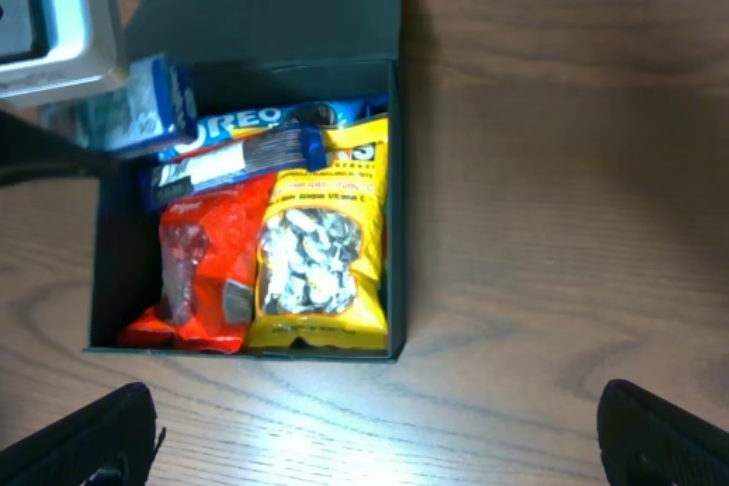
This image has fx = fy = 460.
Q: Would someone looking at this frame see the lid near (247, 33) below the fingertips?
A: No.
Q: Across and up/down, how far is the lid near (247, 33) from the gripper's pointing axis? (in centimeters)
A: 8.1cm to the left, then 7.8cm up.
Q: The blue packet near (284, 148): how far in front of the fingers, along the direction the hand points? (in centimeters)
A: 21.1cm.
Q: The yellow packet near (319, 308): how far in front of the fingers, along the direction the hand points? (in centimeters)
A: 18.5cm.
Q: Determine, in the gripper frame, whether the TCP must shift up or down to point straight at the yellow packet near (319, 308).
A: Down.
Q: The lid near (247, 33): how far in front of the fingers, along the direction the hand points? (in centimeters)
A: 25.6cm.
